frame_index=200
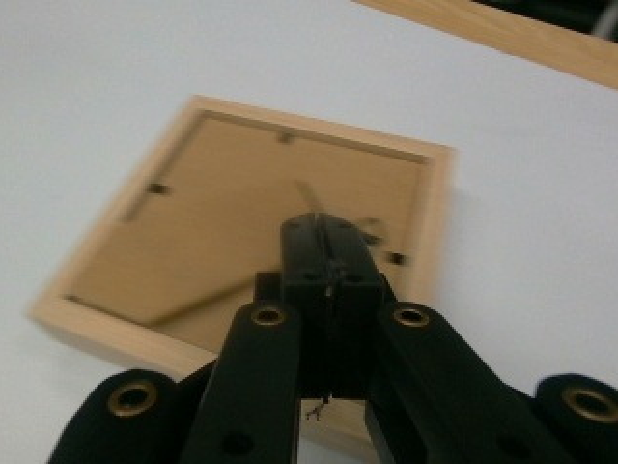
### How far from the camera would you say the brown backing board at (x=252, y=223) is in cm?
15.2 centimetres

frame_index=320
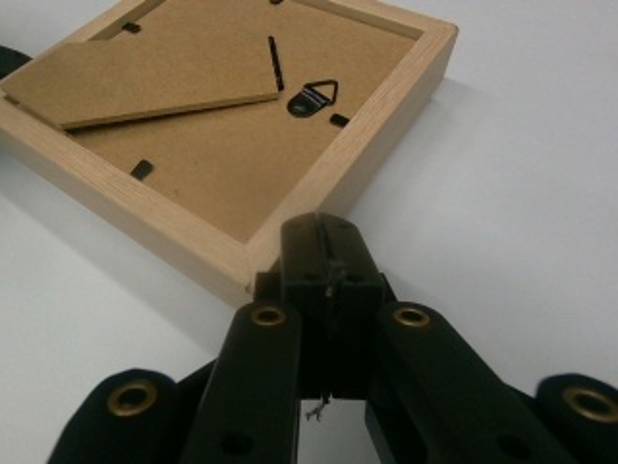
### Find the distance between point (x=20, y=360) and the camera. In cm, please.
11.4 centimetres

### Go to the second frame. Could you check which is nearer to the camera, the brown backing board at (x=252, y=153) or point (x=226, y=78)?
the brown backing board at (x=252, y=153)

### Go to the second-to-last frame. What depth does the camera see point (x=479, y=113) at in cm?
24.0 centimetres

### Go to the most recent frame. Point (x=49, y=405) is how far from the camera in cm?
10.8 centimetres

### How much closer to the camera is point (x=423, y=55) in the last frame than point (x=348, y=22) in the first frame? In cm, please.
16.8 centimetres

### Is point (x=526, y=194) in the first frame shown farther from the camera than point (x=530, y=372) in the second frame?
yes

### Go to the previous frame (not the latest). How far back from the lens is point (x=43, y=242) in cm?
17.9 centimetres

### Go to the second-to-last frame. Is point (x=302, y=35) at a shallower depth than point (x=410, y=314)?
no

